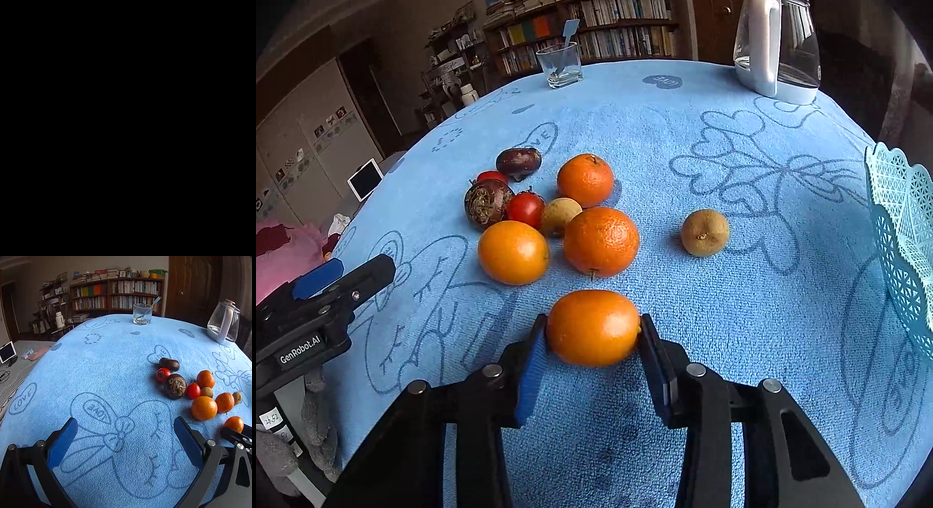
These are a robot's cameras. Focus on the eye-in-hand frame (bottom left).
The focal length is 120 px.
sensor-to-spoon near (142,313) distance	389 millimeters
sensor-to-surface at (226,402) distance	140 millimeters
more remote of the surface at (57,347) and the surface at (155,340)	The surface at (155,340)
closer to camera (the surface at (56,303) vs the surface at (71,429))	The surface at (71,429)
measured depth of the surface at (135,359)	251 millimeters
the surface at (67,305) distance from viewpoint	1706 millimeters
